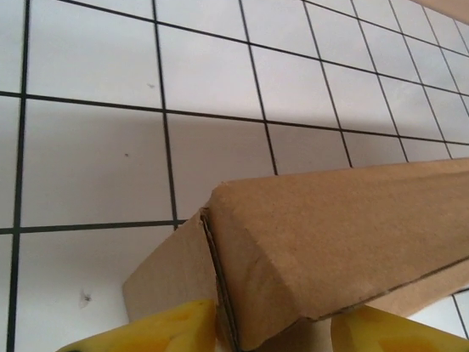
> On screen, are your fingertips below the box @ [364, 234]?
Yes
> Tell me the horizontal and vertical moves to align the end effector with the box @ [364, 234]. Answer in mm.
Right by 27 mm, up by 17 mm
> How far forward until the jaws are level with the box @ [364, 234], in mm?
Approx. 15 mm
